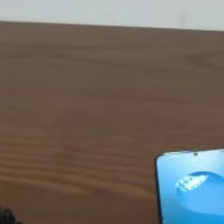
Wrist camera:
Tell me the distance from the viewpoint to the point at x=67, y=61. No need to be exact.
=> It's 54 cm away.
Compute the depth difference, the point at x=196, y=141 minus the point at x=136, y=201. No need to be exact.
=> Estimated 5 cm.
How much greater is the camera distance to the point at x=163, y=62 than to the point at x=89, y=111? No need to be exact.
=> My estimate is 8 cm.
